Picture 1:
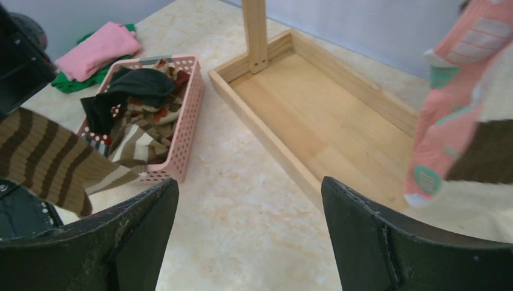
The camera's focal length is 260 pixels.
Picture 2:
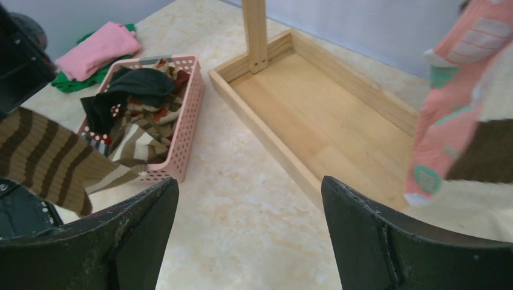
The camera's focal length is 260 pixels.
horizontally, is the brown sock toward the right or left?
left
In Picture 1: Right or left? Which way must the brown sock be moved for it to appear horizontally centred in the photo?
right
